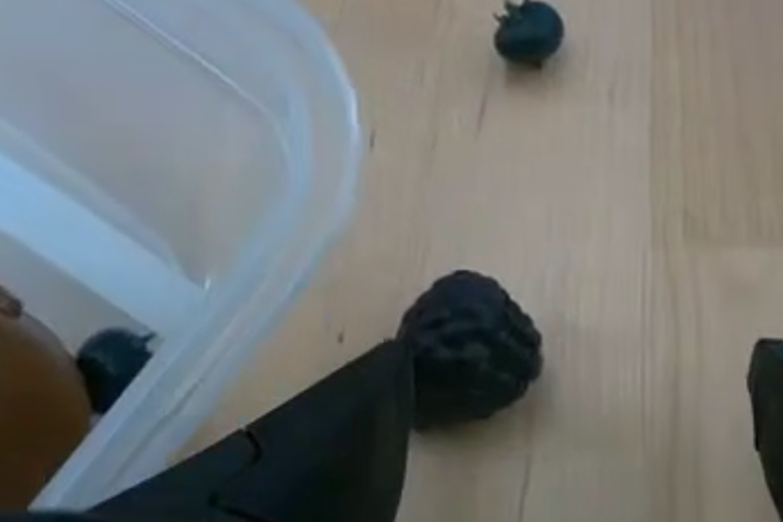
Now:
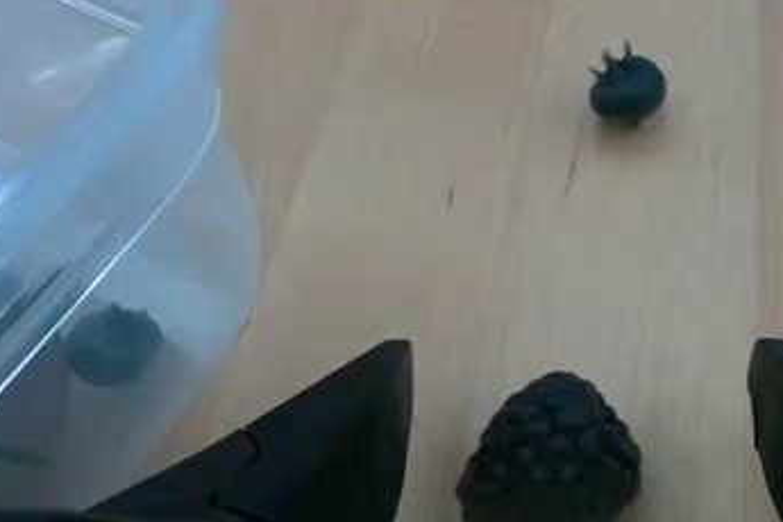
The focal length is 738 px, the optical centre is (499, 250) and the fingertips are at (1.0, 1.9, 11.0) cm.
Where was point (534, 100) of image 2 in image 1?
[446, 49]
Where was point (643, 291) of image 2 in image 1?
[548, 204]
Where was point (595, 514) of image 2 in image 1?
[502, 392]
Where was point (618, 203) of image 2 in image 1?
[525, 131]
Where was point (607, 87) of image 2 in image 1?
[508, 30]
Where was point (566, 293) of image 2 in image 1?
[479, 211]
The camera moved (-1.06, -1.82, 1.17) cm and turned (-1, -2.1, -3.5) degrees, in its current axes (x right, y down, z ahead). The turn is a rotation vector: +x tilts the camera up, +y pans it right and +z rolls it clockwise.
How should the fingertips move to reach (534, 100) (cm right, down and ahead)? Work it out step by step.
Match in image 1: (446, 49)
Lens distortion: small
Without the rotation = (446, 49) rotated by (1, 2.1, 3.5) degrees = (486, 33)
Shift in y = 33 − 100 = -67 px
Pixels from centre = 33 − 250 = -217 px
Depth = (focal length × move down − pixels from centre × move ahead) ÷ shift = (738 × (-1.82) − (-217) × 1.17) ÷ (-67) = (-1343.16 − (-253.89)) ÷ (-67) = -1089.27 ÷ (-67) = 16.3 cm
Right of the camera = (x − centre x) × depth ÷ focal length = (534 − 499) × 16.3 ÷ 738 = 0.8 cm
Down from the camera = (y − centre y) × depth ÷ focal length = (100 − 250) × 16.3 ÷ 738 = -3.3 cm
Offset = (right, down, depth) − fingertips = (0.8, -3.3, 16.3) − (1.0, 1.9, 11.0) = (-0.2, -5.2, 5.3) cm
If I closed now, would that point be between the fingertips? no
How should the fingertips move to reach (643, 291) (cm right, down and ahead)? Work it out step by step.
Match in image 1: (548, 204)
Lens distortion: small
Without the rotation = (548, 204) rotated by (1, 2.1, 3.5) degrees = (578, 195)
Shift in y = 195 − 291 = -96 px
Pixels from centre = 195 − 250 = -55 px
Depth = (focal length × move down − pixels from centre × move ahead) ÷ shift = (738 × (-1.82) − (-55) × 1.17) ÷ (-96) = (-1343.16 − (-64.35)) ÷ (-96) = -1278.81 ÷ (-96) = 13.3 cm
Right of the camera = (x − centre x) × depth ÷ focal length = (643 − 499) × 13.3 ÷ 738 = 2.6 cm
Down from the camera = (y − centre y) × depth ÷ focal length = (291 − 250) × 13.3 ÷ 738 = 0.7 cm
Offset = (right, down, depth) − fingertips = (2.6, 0.7, 13.3) − (1.0, 1.9, 11.0) = (1.6, -1.2, 2.3) cm
If I closed now, would that point be between the fingertips? no
